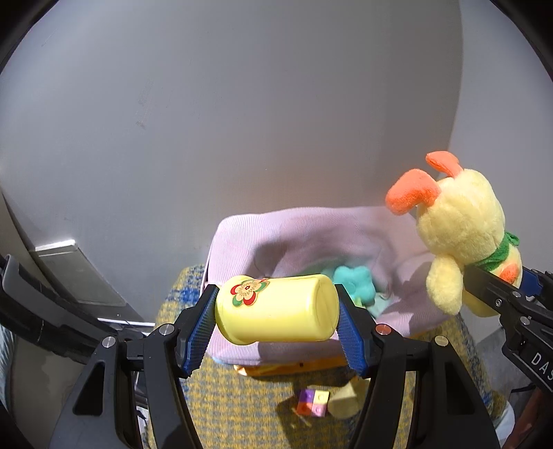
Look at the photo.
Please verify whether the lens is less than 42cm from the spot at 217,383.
Yes.
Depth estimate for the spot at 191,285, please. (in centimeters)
About 38.6cm.
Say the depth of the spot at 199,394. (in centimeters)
About 22.9cm.
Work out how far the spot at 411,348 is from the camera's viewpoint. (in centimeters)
About 6.3cm.
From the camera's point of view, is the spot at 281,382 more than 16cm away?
Yes.
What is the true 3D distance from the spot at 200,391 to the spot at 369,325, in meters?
About 0.291m.
